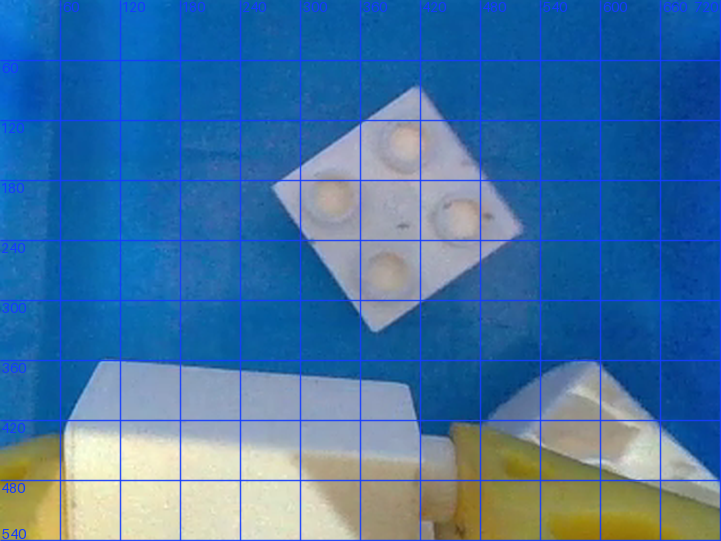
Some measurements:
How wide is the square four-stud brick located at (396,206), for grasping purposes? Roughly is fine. About 3 centimeters
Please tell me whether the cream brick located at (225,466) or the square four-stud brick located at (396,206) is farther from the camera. The square four-stud brick
